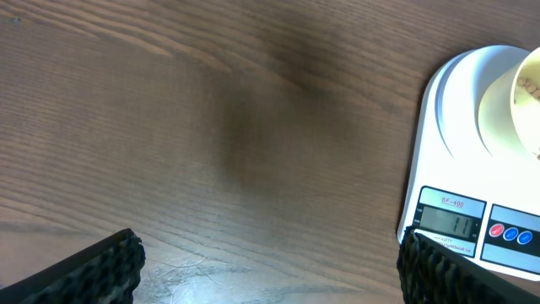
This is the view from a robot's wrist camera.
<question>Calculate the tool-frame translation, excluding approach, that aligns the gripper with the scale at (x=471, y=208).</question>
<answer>right 190 mm, down 89 mm</answer>
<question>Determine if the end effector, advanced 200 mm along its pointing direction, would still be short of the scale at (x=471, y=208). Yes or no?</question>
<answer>no</answer>
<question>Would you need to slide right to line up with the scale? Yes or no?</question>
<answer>yes</answer>
